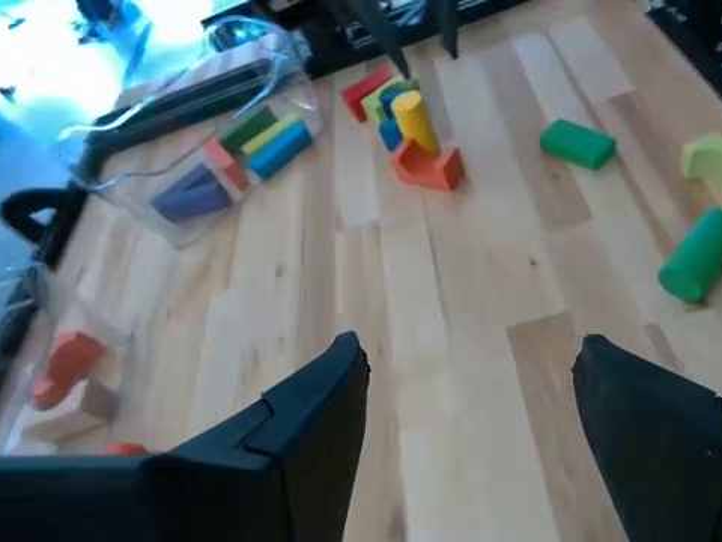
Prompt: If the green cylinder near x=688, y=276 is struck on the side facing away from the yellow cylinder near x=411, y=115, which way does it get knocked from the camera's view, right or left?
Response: left

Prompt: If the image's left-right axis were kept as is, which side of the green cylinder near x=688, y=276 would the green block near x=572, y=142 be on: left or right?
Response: left

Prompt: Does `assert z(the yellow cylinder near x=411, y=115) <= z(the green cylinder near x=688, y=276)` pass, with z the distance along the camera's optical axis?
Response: no

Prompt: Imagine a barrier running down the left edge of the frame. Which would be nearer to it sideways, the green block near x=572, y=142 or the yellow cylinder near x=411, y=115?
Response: the yellow cylinder

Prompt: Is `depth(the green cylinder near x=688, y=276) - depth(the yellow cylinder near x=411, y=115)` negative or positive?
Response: negative

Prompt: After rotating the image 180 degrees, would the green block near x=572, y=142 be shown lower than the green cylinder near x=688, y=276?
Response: yes

